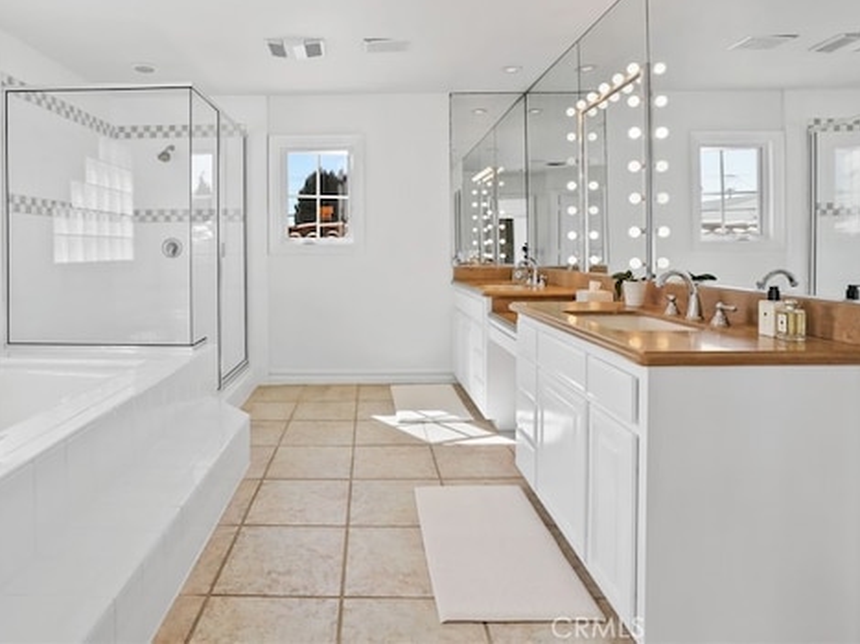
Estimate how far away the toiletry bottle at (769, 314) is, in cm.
187.0
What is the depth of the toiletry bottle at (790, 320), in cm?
177.4
